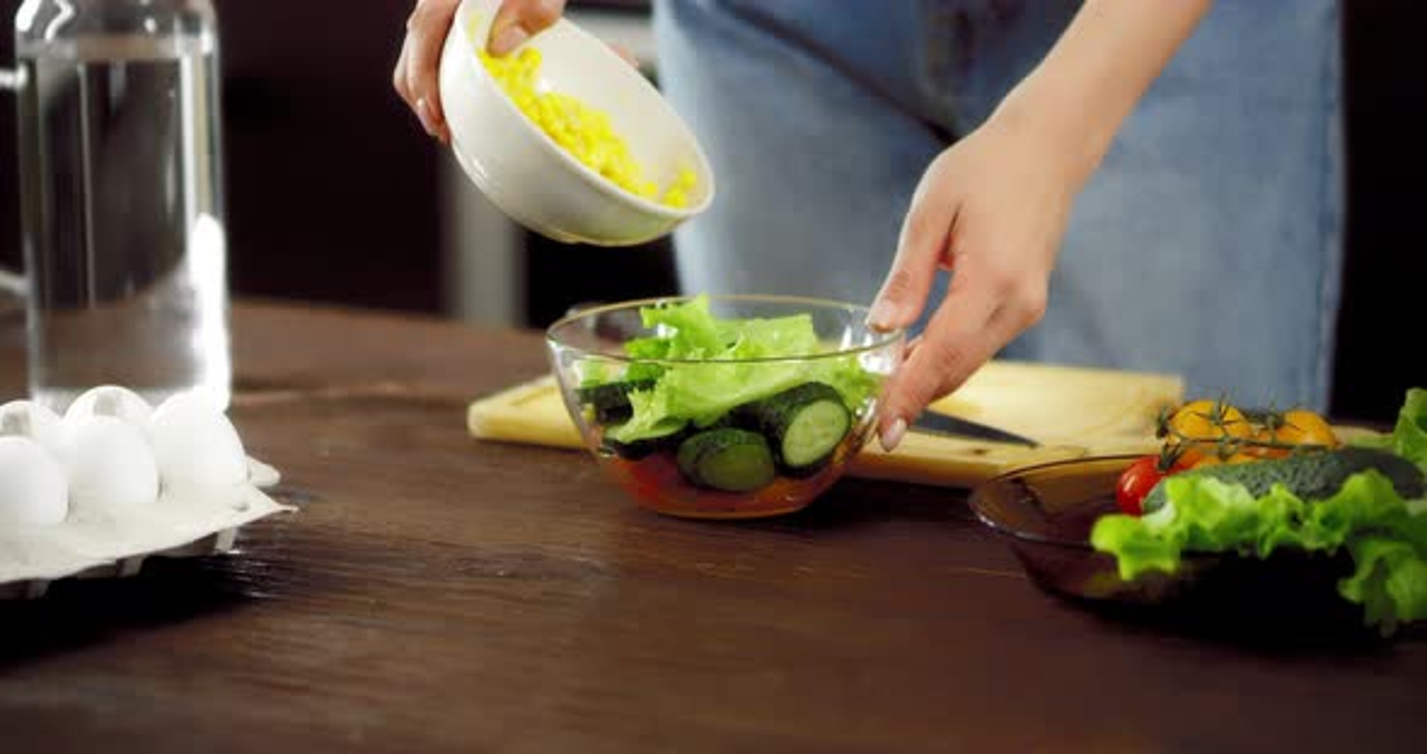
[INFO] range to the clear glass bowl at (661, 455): 1.3m
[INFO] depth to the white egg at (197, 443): 1.2m
